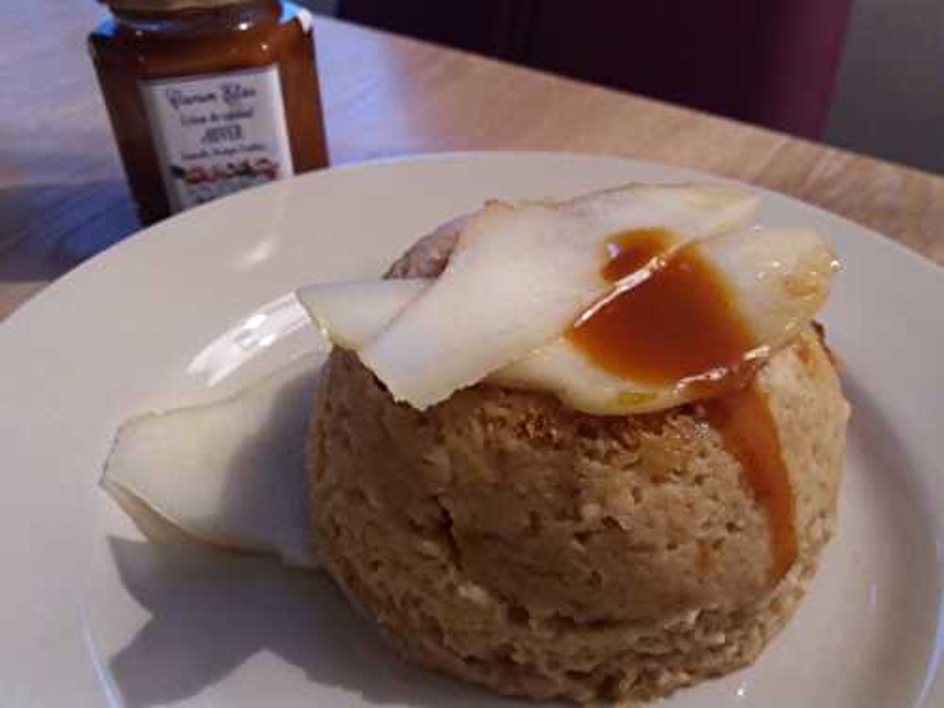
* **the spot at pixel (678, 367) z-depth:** 26cm.
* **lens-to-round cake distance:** 27cm.
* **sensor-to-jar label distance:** 37cm.
